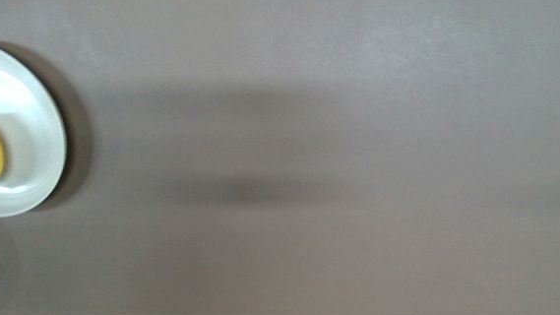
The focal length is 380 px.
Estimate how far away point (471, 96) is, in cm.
39.5
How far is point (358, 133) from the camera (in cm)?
41.2
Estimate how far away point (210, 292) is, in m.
0.477
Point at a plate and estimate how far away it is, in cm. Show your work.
Pixel: (28, 125)
Edges: (29, 71), (29, 209)
Size in the image = 209 − 71 = 138 px
True size ≈ 15.8 cm
Distance from the camera = focal length × true size / size in the image = 380 × 15.8 / 138 = 43.5 cm
